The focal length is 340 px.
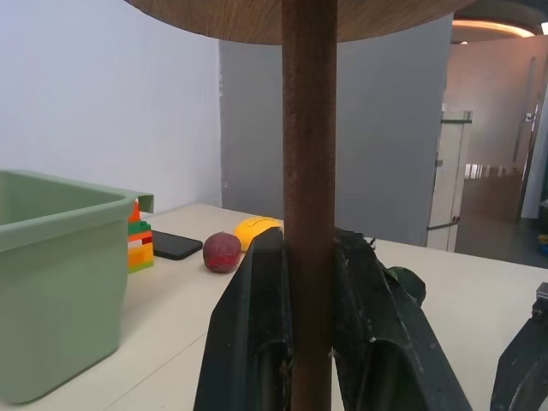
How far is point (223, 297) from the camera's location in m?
0.07

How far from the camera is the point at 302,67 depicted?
7.8cm

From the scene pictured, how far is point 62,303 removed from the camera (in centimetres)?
27.3

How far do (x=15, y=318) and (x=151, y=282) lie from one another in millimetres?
233

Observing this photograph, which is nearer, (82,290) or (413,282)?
(82,290)

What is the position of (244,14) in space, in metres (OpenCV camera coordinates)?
(-0.009, -0.057, 0.100)

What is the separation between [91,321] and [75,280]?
49mm

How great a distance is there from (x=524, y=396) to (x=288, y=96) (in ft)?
0.53

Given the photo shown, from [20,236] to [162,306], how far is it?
217 millimetres

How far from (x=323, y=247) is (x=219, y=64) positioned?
3.051 feet

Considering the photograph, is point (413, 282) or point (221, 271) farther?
point (221, 271)

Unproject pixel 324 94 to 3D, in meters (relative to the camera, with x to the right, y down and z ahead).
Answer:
(0.011, -0.026, 0.078)

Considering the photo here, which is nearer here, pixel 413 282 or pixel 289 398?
pixel 289 398

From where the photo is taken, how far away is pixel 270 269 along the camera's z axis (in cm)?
7.2

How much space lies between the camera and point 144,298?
436mm

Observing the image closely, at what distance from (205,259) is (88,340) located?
21.3cm

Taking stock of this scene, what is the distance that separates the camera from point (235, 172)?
38.10 inches

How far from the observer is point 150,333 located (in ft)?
1.20

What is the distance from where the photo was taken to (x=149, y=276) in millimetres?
495

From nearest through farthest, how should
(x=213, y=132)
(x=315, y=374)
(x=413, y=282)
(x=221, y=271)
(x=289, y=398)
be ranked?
(x=289, y=398) < (x=315, y=374) < (x=413, y=282) < (x=221, y=271) < (x=213, y=132)

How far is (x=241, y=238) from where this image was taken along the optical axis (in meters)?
0.57

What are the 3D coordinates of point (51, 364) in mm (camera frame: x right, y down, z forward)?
(-186, 133, 279)

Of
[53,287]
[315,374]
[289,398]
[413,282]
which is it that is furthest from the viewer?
[413,282]
